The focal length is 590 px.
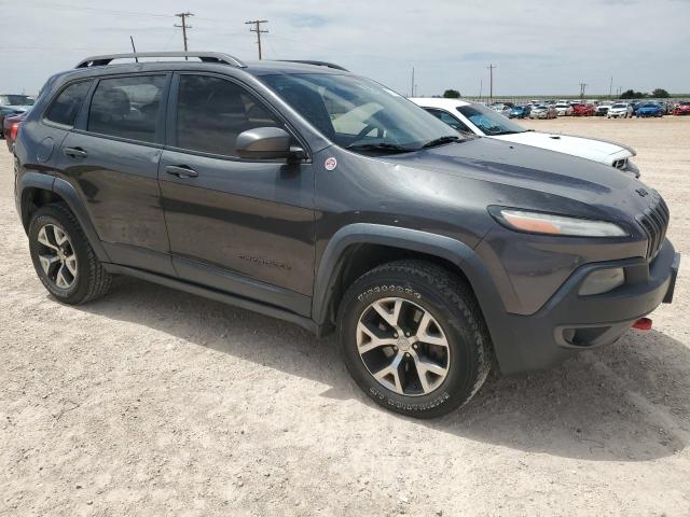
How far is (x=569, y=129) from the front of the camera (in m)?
32.5

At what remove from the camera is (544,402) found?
3189mm

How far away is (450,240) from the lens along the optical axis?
2.71 metres

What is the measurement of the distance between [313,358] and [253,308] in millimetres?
518

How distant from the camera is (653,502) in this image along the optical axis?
242cm

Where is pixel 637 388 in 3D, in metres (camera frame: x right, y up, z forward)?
(1.64, -0.73, 3.31)

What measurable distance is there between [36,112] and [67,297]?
4.75 feet

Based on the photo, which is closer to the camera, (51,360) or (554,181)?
(554,181)

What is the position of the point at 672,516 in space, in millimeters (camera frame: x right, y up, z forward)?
(1295, -1022, 2342)

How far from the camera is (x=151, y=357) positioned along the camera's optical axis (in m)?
3.75

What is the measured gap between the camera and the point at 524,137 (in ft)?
26.9

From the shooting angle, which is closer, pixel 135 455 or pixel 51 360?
pixel 135 455

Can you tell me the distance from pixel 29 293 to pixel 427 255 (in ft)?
11.8

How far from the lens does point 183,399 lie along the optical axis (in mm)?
3256

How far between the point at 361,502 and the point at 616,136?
2616cm

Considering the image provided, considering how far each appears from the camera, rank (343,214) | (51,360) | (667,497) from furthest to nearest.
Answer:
(51,360)
(343,214)
(667,497)

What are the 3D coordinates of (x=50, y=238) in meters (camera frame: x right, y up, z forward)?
(-2.25, 0.15, 4.50)

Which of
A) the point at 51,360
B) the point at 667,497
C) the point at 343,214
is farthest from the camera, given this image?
the point at 51,360

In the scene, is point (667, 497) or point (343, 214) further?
point (343, 214)

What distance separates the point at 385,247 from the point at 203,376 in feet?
4.48

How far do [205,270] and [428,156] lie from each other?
5.01 feet

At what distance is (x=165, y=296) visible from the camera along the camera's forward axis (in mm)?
4801

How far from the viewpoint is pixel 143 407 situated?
10.4 feet
